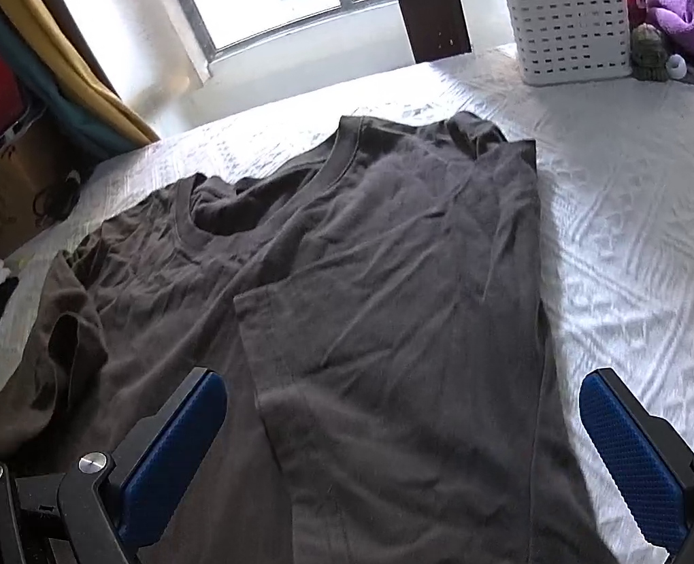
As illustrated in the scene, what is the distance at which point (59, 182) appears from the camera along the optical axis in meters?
0.502

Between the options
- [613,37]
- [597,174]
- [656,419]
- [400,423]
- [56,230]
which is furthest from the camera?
[56,230]

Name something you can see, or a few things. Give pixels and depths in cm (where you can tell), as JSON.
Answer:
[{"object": "white basket", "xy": [568, 11], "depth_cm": 22.7}, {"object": "white patterned bedspread", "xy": [680, 250], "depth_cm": 15.2}, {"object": "cardboard box", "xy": [1, 201]}, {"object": "dark grey T-shirt", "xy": [380, 277], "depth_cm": 21.0}]

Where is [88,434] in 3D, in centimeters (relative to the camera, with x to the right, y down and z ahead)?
(-16.7, 9.8, 21.8)

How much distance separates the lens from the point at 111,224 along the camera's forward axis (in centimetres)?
35.5

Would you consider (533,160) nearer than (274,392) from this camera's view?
No

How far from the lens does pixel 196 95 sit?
1843mm

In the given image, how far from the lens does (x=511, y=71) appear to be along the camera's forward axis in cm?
31.5

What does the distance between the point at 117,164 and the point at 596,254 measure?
591 millimetres

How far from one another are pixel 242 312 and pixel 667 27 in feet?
1.260

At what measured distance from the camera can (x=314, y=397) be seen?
0.578 ft

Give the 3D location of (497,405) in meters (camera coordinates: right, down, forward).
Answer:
(0.054, 0.046, 0.142)

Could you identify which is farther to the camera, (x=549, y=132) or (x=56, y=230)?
(x=56, y=230)

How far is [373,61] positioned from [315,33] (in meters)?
0.290

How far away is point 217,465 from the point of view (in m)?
0.177

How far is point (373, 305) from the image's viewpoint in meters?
0.201

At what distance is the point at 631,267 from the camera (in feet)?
0.526

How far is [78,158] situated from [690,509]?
73.1 centimetres
